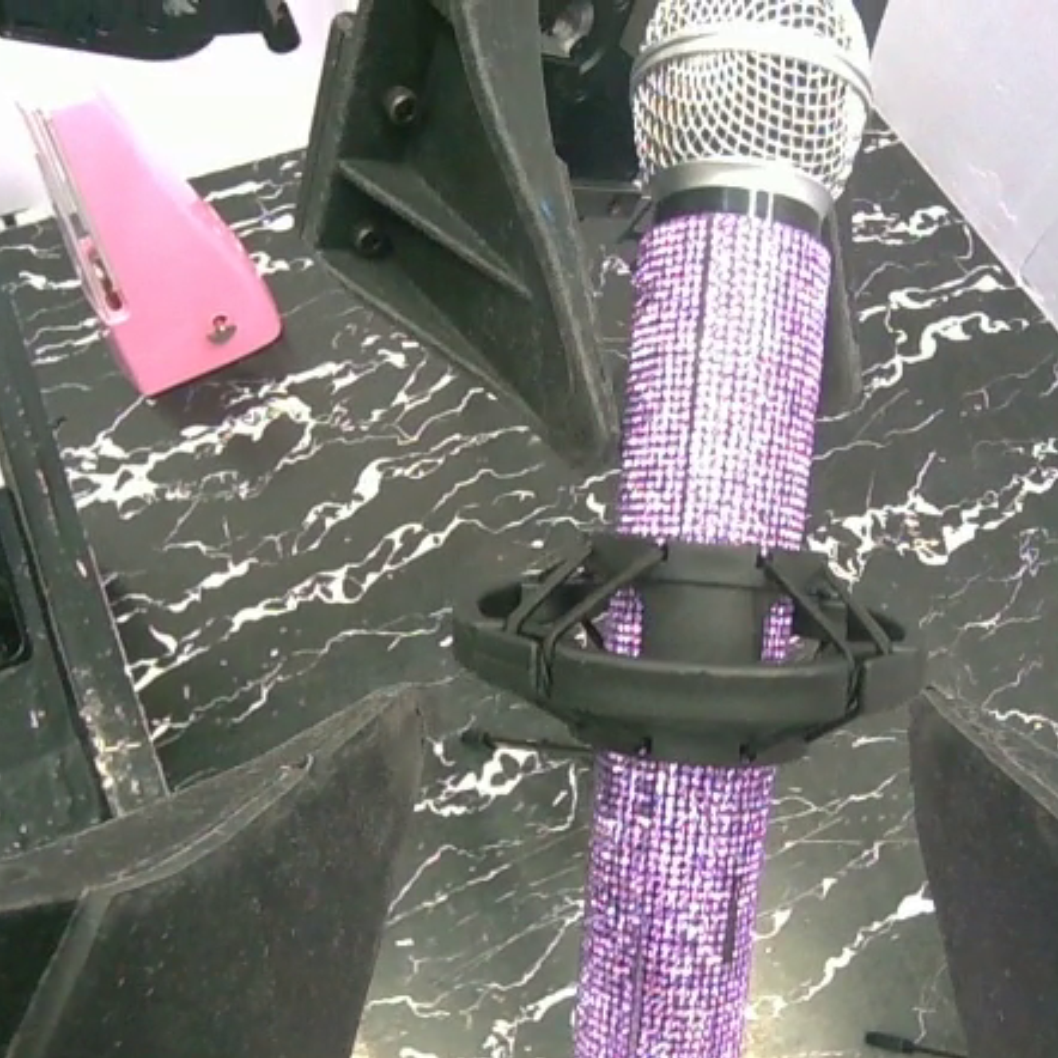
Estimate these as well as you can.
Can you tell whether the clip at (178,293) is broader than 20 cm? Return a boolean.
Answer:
false
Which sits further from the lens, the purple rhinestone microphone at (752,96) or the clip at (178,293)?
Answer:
That's the clip.
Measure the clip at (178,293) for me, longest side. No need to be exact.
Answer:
Roughly 19 cm at its longest.
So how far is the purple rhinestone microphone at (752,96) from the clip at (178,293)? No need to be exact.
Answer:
Roughly 55 cm.
